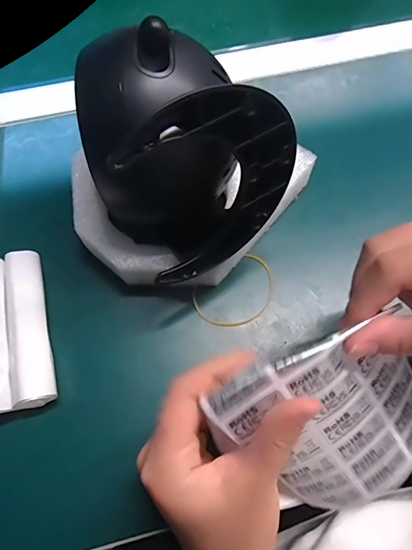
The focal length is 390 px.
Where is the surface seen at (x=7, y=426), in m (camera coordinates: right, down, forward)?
(-0.132, 0.101, 0.258)

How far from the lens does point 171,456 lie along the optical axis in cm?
17.9

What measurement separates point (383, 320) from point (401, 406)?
77 millimetres

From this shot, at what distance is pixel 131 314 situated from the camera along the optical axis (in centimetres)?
29.4

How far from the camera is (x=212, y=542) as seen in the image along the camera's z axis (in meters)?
0.187

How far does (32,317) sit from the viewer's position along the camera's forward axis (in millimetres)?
266

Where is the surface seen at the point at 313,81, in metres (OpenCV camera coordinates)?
(0.107, -0.193, 0.387)

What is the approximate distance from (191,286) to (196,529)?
6.26 inches

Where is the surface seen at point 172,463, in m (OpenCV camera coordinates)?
(-0.016, 0.087, 0.178)

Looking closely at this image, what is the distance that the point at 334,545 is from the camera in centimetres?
29.6

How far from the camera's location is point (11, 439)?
256mm

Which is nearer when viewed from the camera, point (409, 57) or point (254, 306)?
point (254, 306)

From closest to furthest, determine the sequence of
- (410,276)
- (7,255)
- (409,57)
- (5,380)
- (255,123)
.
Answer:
(410,276) → (255,123) → (5,380) → (7,255) → (409,57)

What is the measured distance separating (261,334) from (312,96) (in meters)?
0.261

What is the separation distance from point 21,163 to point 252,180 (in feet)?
0.762

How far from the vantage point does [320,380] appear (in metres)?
0.186

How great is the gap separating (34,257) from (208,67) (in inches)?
7.01

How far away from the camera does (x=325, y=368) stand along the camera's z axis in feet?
0.607

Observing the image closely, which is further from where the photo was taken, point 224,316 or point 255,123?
point 224,316

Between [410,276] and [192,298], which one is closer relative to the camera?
[410,276]

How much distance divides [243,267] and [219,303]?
0.116ft

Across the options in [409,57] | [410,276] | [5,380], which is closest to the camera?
[410,276]

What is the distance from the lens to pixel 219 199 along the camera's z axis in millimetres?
243
